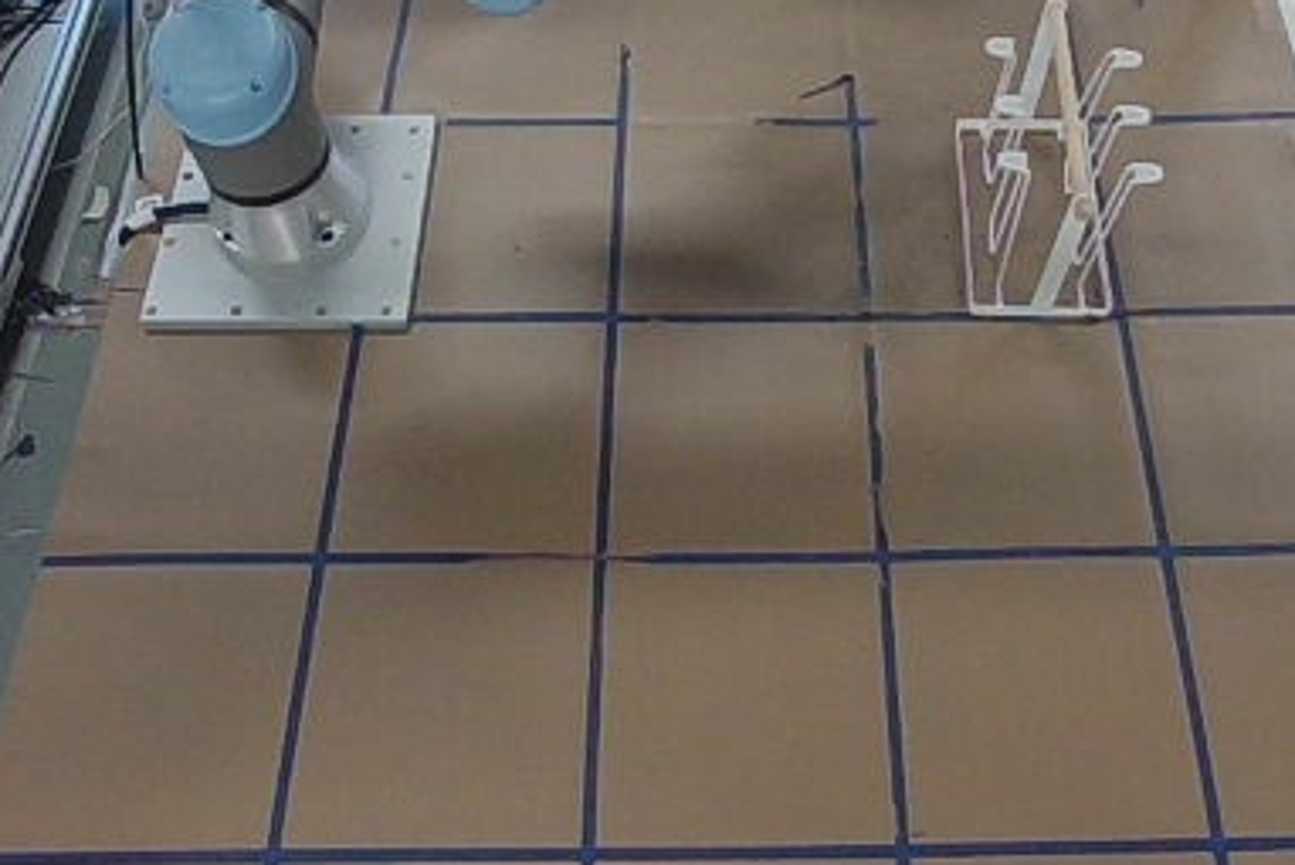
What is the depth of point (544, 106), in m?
1.30
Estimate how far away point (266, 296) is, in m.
1.18
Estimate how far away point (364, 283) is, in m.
1.18
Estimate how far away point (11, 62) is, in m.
2.21
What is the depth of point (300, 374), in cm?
114.9
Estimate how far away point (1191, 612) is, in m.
1.03
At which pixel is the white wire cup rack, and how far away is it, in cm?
(1056, 235), 107.3 cm
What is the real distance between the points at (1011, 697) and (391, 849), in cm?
49.4
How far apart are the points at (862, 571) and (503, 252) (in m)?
0.47
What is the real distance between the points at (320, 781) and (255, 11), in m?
0.62
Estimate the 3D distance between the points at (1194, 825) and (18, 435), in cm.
185.4
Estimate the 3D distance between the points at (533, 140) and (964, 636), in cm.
65.6
